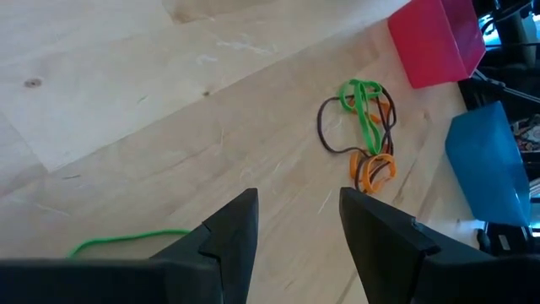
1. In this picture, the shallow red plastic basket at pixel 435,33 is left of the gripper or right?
Hmm, right.
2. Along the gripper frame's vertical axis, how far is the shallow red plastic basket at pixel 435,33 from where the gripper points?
The gripper's vertical error to the shallow red plastic basket at pixel 435,33, expressed in its own frame, is 8.3cm up.
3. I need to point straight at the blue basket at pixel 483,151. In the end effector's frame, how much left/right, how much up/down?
Aligning the claw with the blue basket at pixel 483,151 in the gripper's own frame takes 30.0cm to the right and 7.6cm down.
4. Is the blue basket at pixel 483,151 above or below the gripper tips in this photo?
In the photo, the blue basket at pixel 483,151 is above the gripper tips.
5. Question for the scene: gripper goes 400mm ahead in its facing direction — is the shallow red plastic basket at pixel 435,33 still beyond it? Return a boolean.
False
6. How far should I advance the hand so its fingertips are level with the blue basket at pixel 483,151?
About 28.2cm along the axis.
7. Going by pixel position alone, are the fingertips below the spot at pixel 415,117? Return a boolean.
True.
